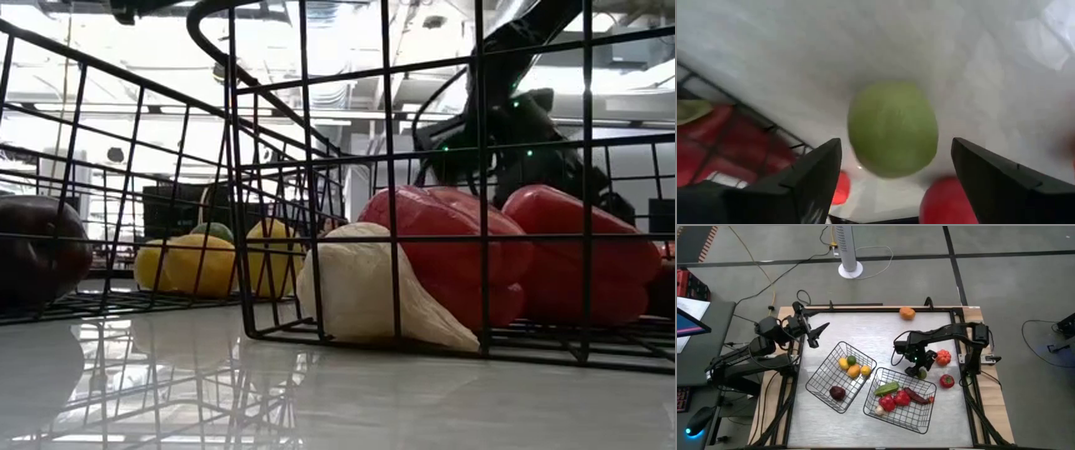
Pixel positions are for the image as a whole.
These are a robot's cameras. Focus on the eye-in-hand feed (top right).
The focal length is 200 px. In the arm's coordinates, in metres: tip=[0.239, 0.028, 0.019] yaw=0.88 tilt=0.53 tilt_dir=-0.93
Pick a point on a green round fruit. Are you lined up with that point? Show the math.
Green round fruit: pixel (893, 129)
Going straight down, the gripper lands at: (900, 116)
Gap right in the picture: about -0.003 m
Gap up in the picture: about 0.029 m (measured in the arm's xy plane; from this camera angle, the point appears below the landing spot)
Picture right, in the arm's axes = (cos(yaw), sin(yaw)) = (cos(0.88), sin(0.88)) = (0.637, 0.771)
Picture up, in the arm's axes = (-sin(yaw), cos(yaw)) = (-0.771, 0.637)
Move = gap right * picture right + gap up * picture up = -0.003 * (0.637, 0.771) + 0.029 * (-0.771, 0.637) = (-0.024, 0.016) m
Goal = tip + move = (0.239, 0.028) + (-0.024, 0.016) = (0.215, 0.044) m
Length of the move = sqrt((-0.024)^2 + 0.016^2) = 0.029 m
Lined up (within 0.02 m)? 0.029 >= 0.02, so no
